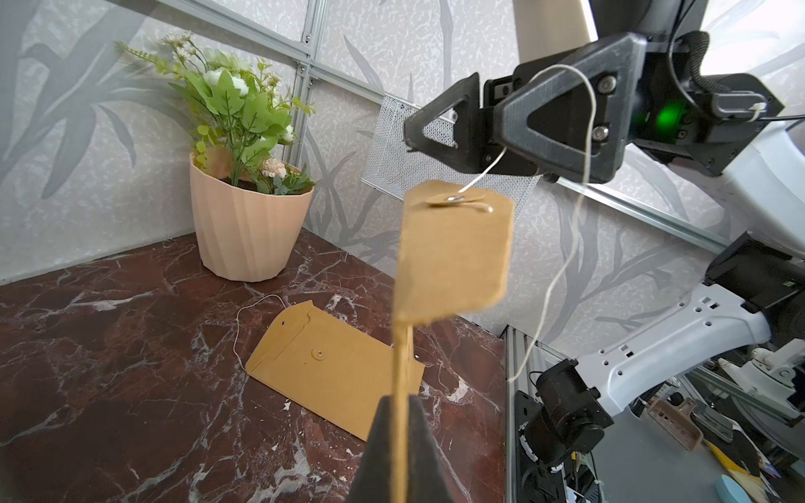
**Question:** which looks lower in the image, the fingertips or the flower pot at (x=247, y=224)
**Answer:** the fingertips

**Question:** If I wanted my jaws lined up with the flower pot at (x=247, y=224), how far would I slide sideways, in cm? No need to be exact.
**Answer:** 25 cm to the left

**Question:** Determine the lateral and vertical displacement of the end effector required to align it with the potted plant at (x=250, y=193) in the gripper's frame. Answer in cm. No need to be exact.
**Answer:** 23 cm to the left, 3 cm down

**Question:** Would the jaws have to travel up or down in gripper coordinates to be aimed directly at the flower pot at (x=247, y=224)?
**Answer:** down

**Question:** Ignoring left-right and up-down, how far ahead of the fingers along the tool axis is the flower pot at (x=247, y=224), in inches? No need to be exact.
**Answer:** 14 in

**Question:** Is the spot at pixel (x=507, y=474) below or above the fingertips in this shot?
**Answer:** below

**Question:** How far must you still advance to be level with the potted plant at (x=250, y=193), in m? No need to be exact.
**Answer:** 0.36 m

